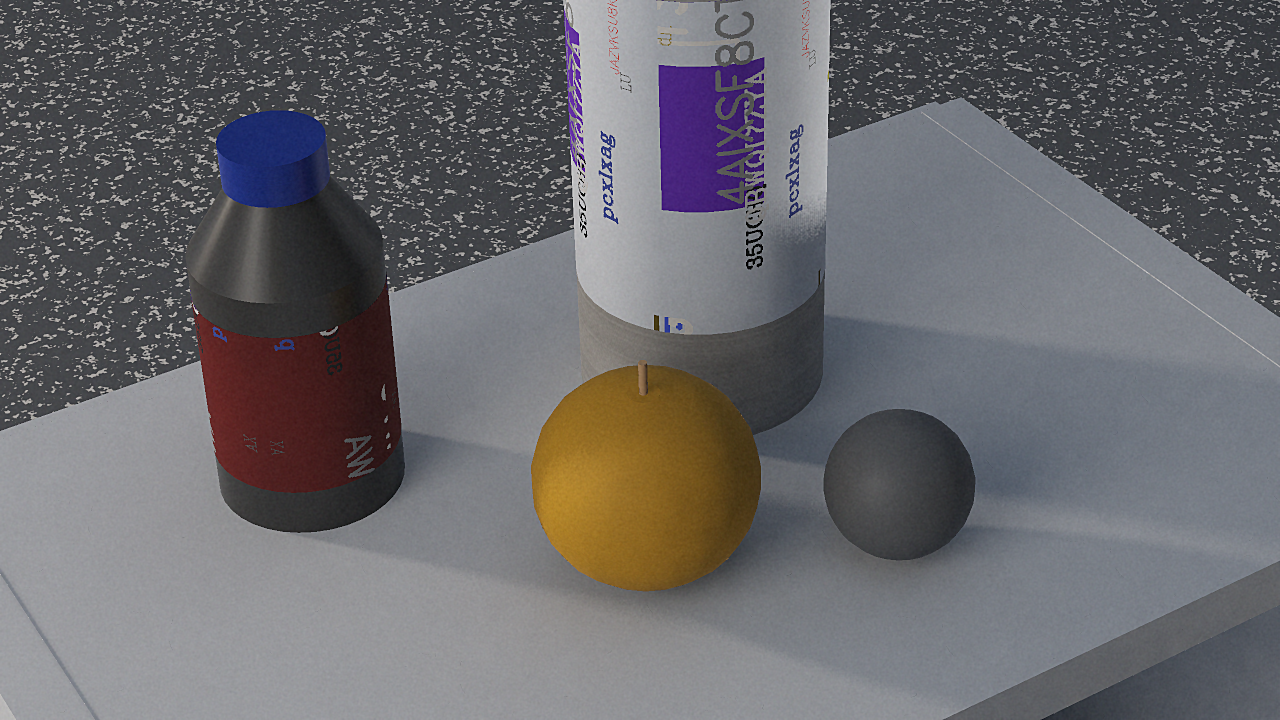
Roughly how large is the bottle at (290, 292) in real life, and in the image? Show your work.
Physical size ≈ 12.5 cm
Edge pixels: (265, 111), (323, 530)
Size in the image = √((323 − 265)² + (530 − 111)²) = 423 px
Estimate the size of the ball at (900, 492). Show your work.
Physical size ≈ 4.2 cm
Edge pixels: (900, 409), (900, 559)
Size in the image = 559 − 409 = 150 px
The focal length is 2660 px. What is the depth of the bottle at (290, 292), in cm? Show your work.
Depth = focal length × physical size ÷ size in the image = 2660 × 12.5 ÷ 423 = 78.6 cm
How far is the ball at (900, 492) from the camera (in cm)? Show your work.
Depth = focal length × physical size ÷ size in the image = 2660 × 4.2 ÷ 150 = 74.5 cm
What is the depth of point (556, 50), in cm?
226.1
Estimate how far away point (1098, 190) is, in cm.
206.1
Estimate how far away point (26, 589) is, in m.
0.76
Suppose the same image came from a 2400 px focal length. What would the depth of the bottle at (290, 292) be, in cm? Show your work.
Depth = focal length × physical size ÷ size in the image = 2400 × 12.5 ÷ 423 = 70.9 cm
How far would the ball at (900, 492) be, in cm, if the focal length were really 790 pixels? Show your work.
Depth = focal length × physical size ÷ size in the image = 790 × 4.2 ÷ 150 = 22.1 cm
